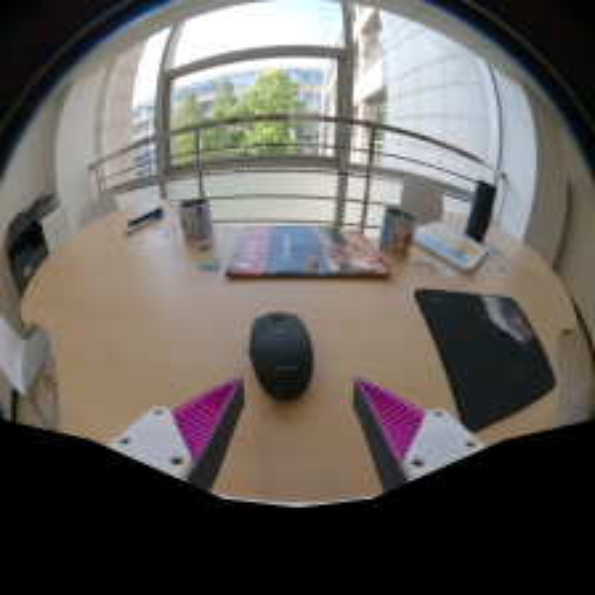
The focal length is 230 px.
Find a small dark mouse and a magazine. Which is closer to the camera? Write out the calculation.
Small dark mouse: pixel (282, 357), depth ≈ 21.0 cm
Magazine: pixel (264, 251), depth ≈ 42.8 cm
Comparison: 21.0 < 42.8
Answer: small dark mouse
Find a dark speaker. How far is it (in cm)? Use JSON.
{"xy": [482, 208], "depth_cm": 51.8}
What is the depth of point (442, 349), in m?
0.25
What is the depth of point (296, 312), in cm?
30.9
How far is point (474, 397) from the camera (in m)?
0.19
